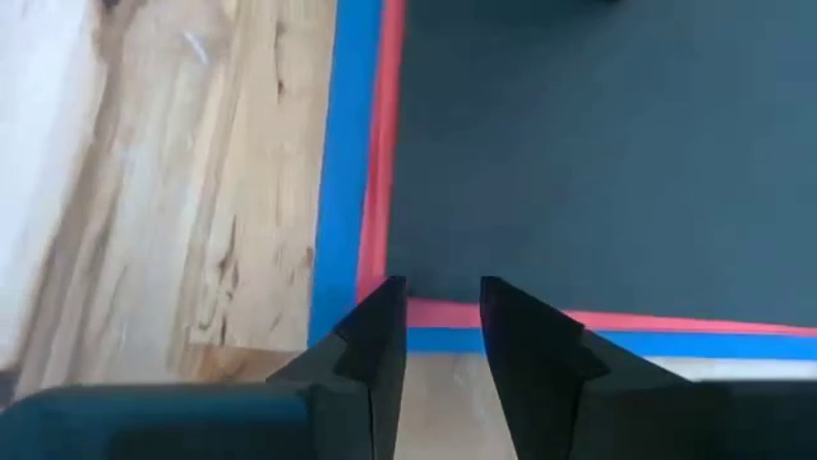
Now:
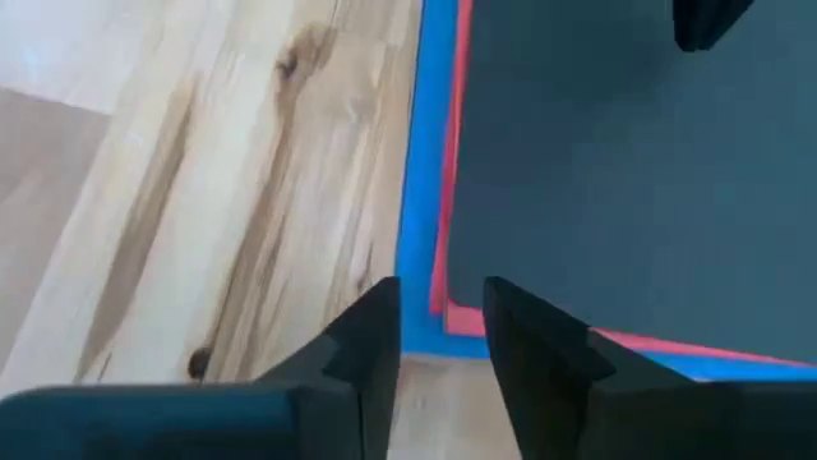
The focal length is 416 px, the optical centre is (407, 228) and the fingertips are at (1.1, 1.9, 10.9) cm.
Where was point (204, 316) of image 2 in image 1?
[9, 322]
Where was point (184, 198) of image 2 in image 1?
out of view
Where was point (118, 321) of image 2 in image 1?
out of view
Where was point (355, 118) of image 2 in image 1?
[206, 59]
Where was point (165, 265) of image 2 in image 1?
out of view
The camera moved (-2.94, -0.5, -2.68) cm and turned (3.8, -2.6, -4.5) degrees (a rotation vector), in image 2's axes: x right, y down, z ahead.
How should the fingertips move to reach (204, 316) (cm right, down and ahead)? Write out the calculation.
Same point in image 1: (9, 322)
Lens distortion: small
With the camera's turn undone = (9, 322) rotated by (-3.8, 2.6, 4.5) degrees = (31, 317)
Shift in x = 31 − 204 = -173 px
Pixels from centre = 31 − 407 = -376 px
Depth = (focal length × move right − pixels from centre × move ahead) / shift = (416 × (-2.94) − (-376) × (-2.68)) / (-173) = (-1223.04 − 1007.68) / (-173) = -2230.72 / (-173) = 12.9 cm
Right of the camera = (x − centre x) × depth / focal length = (204 − 407) × 12.9 / 416 = -6.3 cm
Down from the camera = (y − centre y) × depth / focal length = (316 − 228) × 12.9 / 416 = 2.7 cm
From the fingertips = (right, down, depth) − fingertips = (-6.3, 2.7, 12.9) − (1.1, 1.9, 10.9) = (-7.4, 0.8, 2.0) cm
Is that point where the fingertips would close? no
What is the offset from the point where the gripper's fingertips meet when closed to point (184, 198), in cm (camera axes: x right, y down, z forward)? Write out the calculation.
Same point in image 1: out of view, so can't triangulate
Estimated depth ≈ 13.3 cm
Right of the camera = (x − centre x) × depth / focal length = (184 − 407) × 13.3 / 416 = -7.1 cm
Down from the camera = (y − centre y) × depth / focal length = (198 − 228) × 13.3 / 416 = -1.0 cm
From the fingertips = (right, down, depth) − fingertips = (-7.1, -1.0, 13.3) − (1.1, 1.9, 10.9) = (-8.2, -2.9, 2.4) cm
Is that point where the fingertips would close? no
